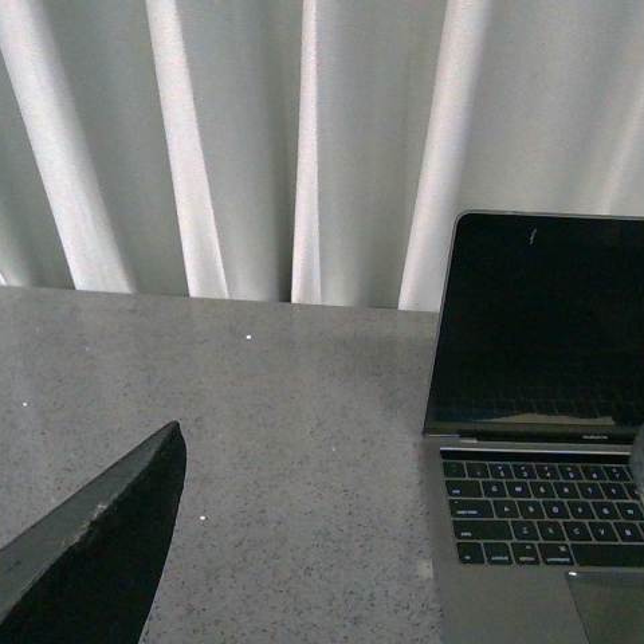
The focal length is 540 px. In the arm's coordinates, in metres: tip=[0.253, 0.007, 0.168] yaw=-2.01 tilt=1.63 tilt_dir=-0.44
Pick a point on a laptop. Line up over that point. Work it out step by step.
Laptop: pixel (544, 497)
Where the gripper would land: below the image
Offset right in the image ≈ 0.145 m
Offset up in the image ≈ 0.227 m
Image right, in the arm's axes = (cos(yaw), sin(yaw)) = (cos(-2.01), sin(-2.01)) = (-0.425, -0.905)
Image up, in the arm's axes = (-sin(yaw), cos(yaw)) = (0.905, -0.425)
Move = offset right · image right + offset up · image up = 0.145 · (-0.425, -0.905) + 0.227 · (0.905, -0.425) = (0.144, -0.228) m
Target = tip + move = (0.253, 0.007) + (0.144, -0.228) = (0.397, -0.221) m
Distance to move = √(0.144² + (-0.228)²) = 0.270 m
Lined up already (within 0.02 m)? 0.270 ≥ 0.02, so no
